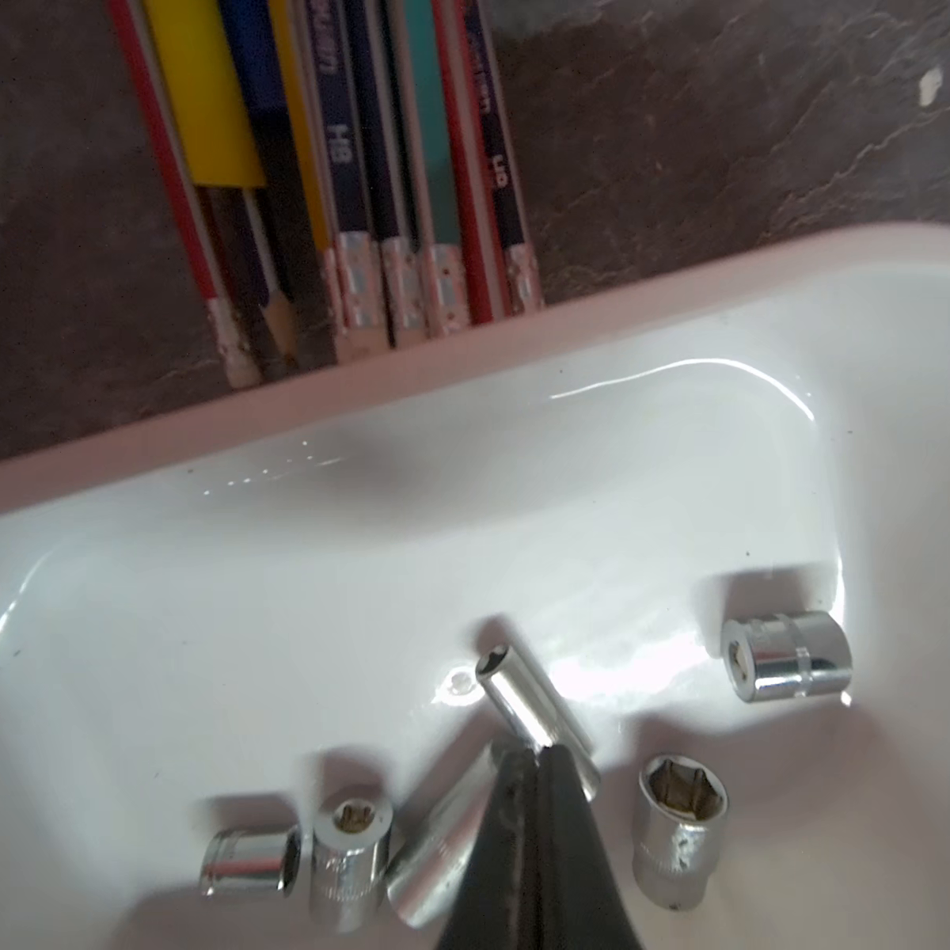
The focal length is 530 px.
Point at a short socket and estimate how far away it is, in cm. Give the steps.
Position in the image: (682, 796)
Opposite edges: (667, 908), (688, 758)
Span in the image = sqrt((688 - 667)^2 + (908 - 758)^2) = 151 px
Real span ≈ 4.2 cm
Depth = focal length * real span / span in the image = 530 * 4.2 / 151 = 14.7 cm
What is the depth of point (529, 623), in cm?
14.2
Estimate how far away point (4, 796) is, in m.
0.12
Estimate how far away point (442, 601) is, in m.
0.14
